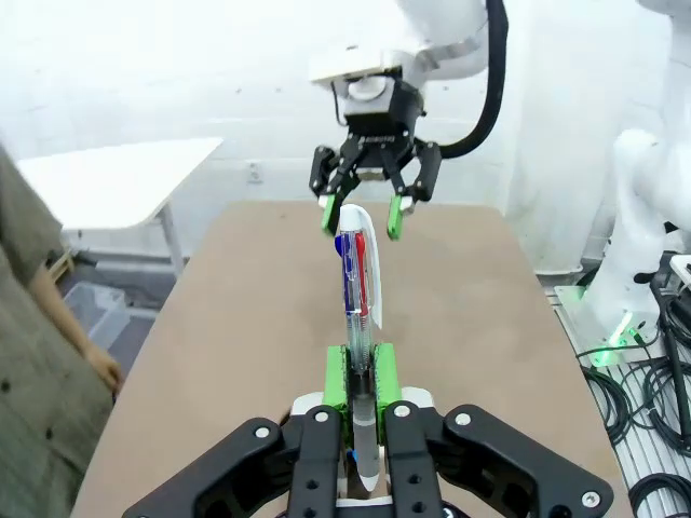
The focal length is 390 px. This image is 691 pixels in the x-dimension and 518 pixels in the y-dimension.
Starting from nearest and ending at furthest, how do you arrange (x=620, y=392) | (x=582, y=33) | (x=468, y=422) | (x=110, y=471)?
(x=468, y=422) → (x=110, y=471) → (x=620, y=392) → (x=582, y=33)

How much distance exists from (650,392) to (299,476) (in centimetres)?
74.8

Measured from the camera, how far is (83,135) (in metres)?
1.628

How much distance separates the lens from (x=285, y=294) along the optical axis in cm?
56.8

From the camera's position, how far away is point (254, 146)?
1.670m

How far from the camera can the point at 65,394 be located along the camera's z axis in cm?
44.8

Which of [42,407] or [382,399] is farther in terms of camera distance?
[42,407]

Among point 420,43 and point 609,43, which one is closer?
point 420,43

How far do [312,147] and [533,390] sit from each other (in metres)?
1.457

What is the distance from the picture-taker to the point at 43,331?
45.0 cm

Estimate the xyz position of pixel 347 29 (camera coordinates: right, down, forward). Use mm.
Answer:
(7, -934, 1363)

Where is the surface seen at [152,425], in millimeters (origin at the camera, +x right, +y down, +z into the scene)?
(-218, 182, 381)

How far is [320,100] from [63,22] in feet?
4.549

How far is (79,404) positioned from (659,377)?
1.017 metres

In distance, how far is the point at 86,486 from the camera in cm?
30.4

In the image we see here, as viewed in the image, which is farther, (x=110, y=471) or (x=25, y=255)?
(x=25, y=255)

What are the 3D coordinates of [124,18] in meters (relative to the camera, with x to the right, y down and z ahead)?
(-0.985, -1.099, 1.301)

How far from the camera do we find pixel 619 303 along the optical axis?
0.588 meters

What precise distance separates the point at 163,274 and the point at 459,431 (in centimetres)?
204.0

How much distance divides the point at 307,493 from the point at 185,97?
180.8 centimetres

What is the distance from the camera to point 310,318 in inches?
20.78

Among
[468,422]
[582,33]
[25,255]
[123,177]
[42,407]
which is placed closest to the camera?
[468,422]

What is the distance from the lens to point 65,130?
160.4 centimetres
